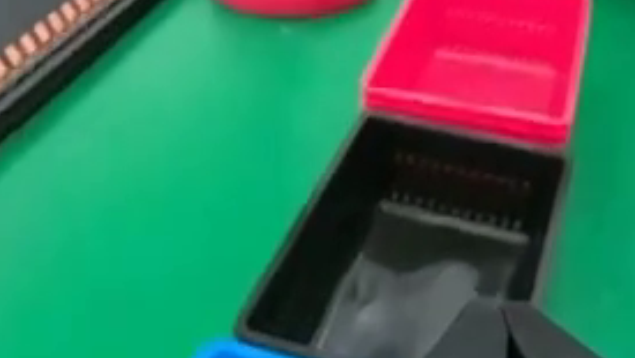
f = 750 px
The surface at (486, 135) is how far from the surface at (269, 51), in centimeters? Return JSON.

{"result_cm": 23.4}

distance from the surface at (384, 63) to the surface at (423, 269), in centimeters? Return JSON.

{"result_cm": 12.5}

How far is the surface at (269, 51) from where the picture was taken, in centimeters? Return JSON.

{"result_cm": 56.2}

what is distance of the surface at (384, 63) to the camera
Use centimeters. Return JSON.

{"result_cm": 43.3}

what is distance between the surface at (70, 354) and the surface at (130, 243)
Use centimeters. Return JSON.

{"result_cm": 7.4}

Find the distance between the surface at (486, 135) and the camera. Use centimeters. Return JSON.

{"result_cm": 37.2}

